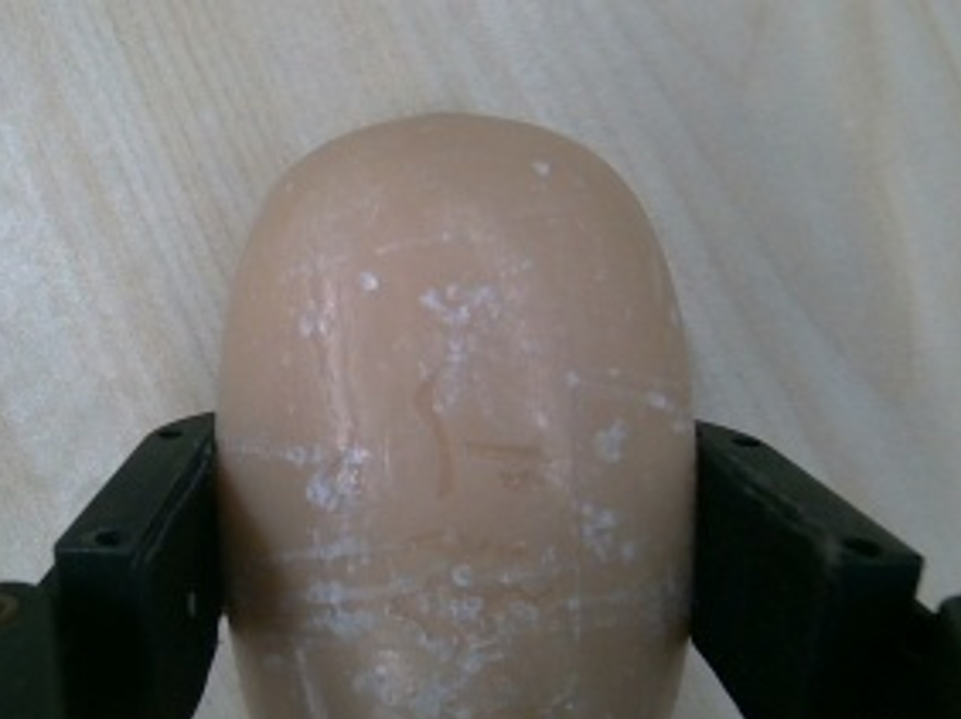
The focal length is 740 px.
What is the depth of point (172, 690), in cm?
7.3
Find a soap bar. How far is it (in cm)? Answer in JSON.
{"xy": [451, 427], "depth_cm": 7.1}
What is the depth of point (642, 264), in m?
0.079
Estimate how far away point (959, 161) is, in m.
0.119
